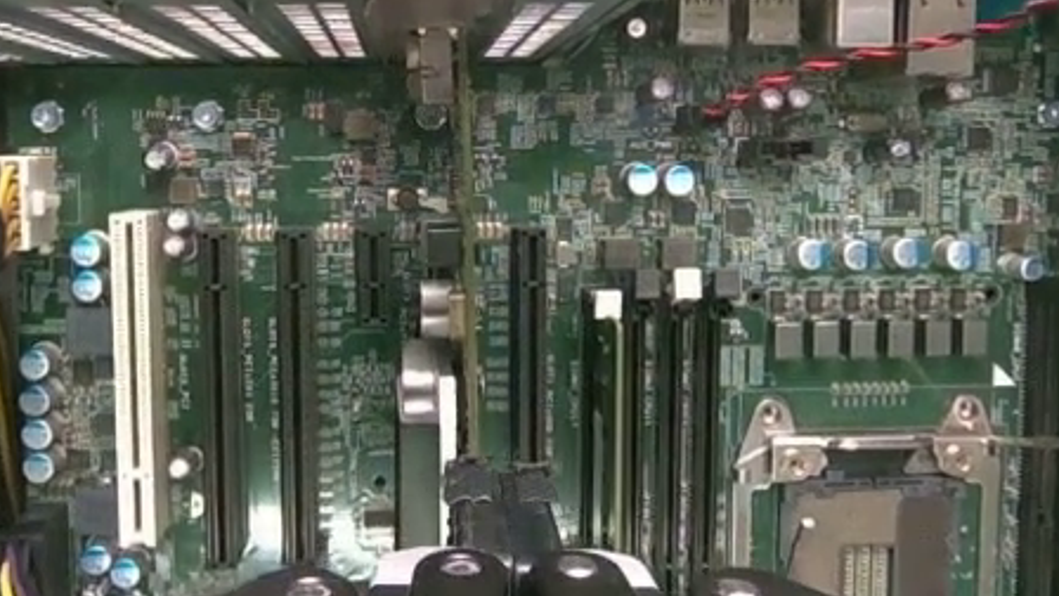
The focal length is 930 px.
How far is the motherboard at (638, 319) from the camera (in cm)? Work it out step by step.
Actual size ≈ 28.0 cm
Edge pixels: (21, 323), (1047, 318)
Size in pixels = √((1047 − 21)² + (323 − 318)²) = 1026 px
Distance = focal length × actual size / size in pixels = 930 × 28.0 / 1026 = 25.4 cm
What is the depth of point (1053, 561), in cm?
26.3
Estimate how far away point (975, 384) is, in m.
0.259
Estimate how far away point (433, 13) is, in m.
0.162
